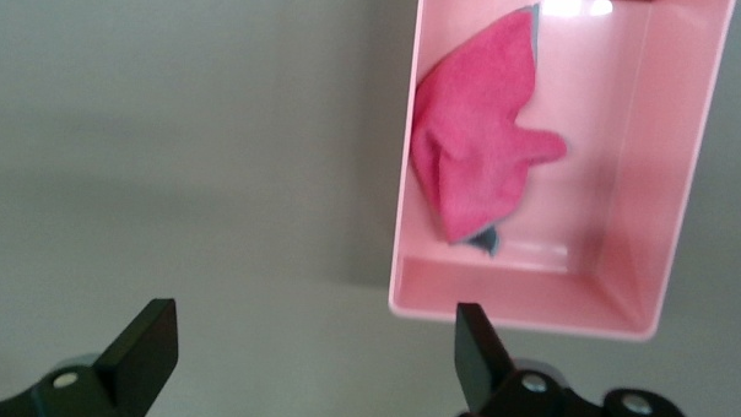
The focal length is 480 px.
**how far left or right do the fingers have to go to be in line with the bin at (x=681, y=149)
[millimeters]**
Right: 295 mm.

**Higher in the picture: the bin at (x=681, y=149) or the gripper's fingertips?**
The bin at (x=681, y=149).

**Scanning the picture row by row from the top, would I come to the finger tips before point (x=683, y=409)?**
Yes.

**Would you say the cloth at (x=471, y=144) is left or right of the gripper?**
Right.

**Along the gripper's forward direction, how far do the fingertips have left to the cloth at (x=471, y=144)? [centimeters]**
Roughly 30.7 cm.

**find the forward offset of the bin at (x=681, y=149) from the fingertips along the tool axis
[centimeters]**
Roughly 24.0 cm.

